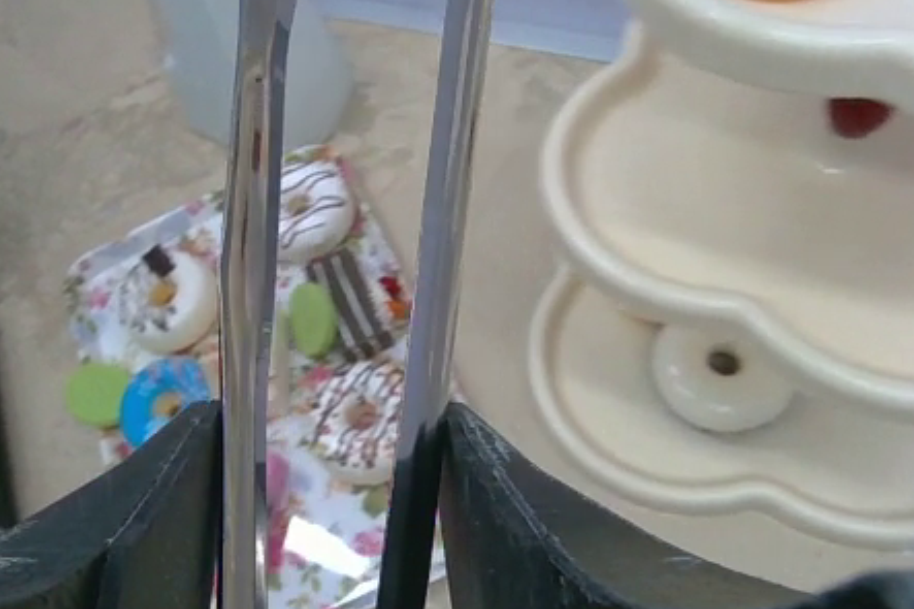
Q1. If the camera pans left, will the blue donut drift toward the middle of the frame?
A1. yes

Q2. A card covers exactly one half of the image, left or right. Which half must it be if the blue donut is showing?
A2. right

